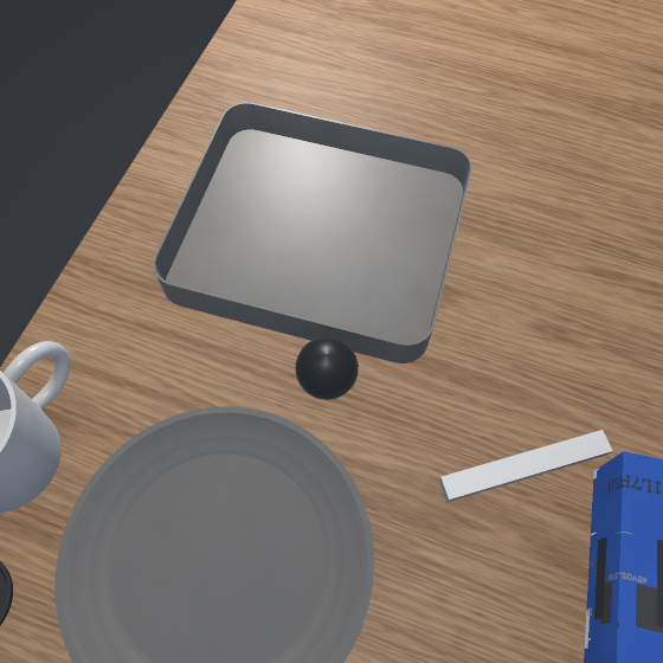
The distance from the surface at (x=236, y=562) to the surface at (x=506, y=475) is 18.0 cm.
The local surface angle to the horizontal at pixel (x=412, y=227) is 0°.
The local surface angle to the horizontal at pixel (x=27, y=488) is 86°.
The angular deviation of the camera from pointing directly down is 26°.
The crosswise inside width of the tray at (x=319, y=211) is 17.5 cm.
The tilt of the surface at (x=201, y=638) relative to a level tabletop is 0°.
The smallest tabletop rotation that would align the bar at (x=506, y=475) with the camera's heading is 74°.
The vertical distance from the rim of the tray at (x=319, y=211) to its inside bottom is 3.0 cm.
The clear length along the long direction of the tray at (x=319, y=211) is 20.2 cm.
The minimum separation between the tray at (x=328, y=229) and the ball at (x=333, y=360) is 0.5 cm.
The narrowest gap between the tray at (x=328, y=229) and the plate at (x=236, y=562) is 6.5 cm.
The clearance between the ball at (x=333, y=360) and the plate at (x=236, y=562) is 2.1 cm.
